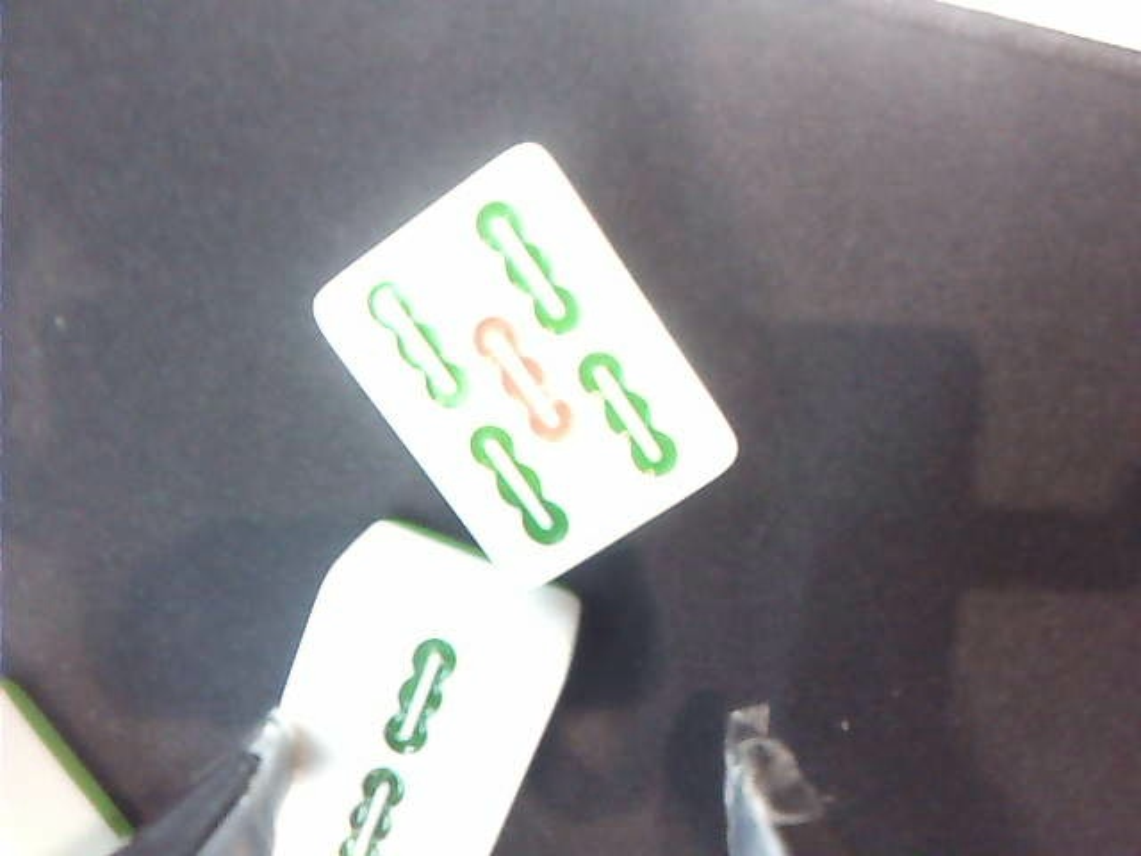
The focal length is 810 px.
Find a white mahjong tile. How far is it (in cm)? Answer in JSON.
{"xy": [492, 325], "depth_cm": 9.3}
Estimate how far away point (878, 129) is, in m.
0.106
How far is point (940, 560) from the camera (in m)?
0.118
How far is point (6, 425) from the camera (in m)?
0.123
